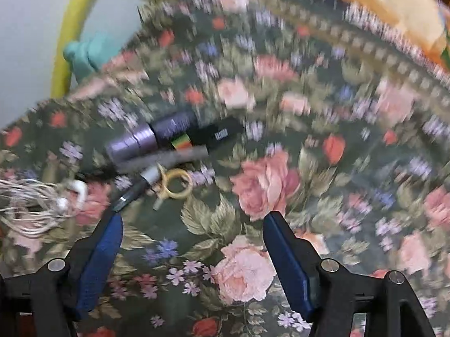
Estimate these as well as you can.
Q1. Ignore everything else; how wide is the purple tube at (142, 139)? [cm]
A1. Approx. 2.4 cm

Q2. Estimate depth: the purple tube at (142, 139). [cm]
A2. Approx. 21.9 cm

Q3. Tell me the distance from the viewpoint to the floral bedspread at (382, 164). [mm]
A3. Approx. 201 mm

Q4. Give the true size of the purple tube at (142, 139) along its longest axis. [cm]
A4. Approx. 8.8 cm

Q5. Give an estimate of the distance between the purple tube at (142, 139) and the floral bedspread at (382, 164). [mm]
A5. Approx. 243 mm

